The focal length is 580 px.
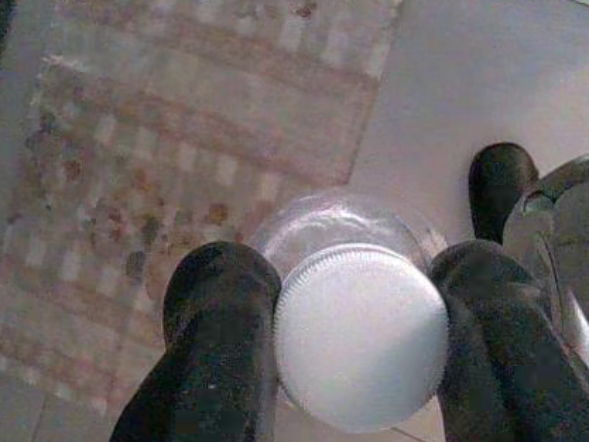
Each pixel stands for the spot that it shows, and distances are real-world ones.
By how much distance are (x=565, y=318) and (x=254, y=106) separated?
44.8 centimetres

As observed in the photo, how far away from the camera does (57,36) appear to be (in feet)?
2.300

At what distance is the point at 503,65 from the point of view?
1.938ft

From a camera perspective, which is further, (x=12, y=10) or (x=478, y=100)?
(x=12, y=10)

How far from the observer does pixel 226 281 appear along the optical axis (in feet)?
0.278

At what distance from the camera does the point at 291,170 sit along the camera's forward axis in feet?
2.151

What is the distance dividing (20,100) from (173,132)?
0.201m

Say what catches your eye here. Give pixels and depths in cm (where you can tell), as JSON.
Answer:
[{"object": "white cap", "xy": [359, 336], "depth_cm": 8.7}, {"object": "clear bottle", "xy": [345, 232]}]

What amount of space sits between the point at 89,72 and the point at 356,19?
31.9cm

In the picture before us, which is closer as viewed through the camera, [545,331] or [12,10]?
[545,331]

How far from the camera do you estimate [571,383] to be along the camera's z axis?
0.061m

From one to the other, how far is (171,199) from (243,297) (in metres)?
0.627

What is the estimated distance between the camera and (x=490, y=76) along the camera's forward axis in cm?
59.5

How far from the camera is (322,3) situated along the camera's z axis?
2.057ft

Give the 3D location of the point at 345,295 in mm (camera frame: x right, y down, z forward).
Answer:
(8, 11, 86)

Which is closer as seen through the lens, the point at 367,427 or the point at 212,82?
the point at 367,427

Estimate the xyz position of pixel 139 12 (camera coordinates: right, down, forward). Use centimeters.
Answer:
(-17.5, -23.7, 67.5)

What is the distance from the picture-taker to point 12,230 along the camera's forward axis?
2.443 ft
